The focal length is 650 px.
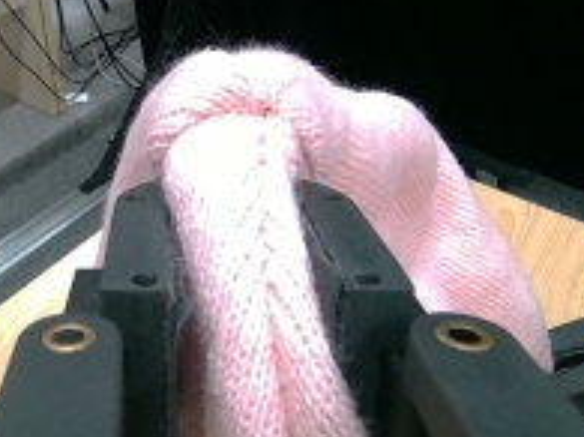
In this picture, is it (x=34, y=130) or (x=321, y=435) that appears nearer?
(x=321, y=435)

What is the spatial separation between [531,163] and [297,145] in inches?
52.39

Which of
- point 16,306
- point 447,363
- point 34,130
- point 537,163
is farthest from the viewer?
point 34,130

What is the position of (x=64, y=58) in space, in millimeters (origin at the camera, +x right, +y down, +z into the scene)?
(-614, -435, 1669)

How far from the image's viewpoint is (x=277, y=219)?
0.093 meters

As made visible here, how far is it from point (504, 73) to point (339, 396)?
1276 millimetres

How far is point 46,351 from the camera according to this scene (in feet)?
0.216

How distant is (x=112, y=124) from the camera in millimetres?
1634

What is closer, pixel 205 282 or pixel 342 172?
pixel 205 282

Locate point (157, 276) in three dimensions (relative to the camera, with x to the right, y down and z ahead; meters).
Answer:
(-0.017, 0.007, 0.080)

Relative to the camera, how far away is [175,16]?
1.386 meters

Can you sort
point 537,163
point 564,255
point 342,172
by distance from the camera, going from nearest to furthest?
1. point 342,172
2. point 564,255
3. point 537,163

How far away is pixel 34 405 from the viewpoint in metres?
0.058

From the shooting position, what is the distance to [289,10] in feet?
4.593

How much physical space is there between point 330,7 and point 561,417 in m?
1.363

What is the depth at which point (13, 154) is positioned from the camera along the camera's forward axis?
1.503 metres

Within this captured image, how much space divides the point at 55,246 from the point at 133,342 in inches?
51.57

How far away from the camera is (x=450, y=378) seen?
70 millimetres

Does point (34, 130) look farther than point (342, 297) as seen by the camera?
Yes

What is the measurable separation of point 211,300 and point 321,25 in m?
1.367

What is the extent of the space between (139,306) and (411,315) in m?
0.033

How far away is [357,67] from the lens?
1.407 meters

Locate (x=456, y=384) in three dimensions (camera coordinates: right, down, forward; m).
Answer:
(0.016, 0.016, 0.069)
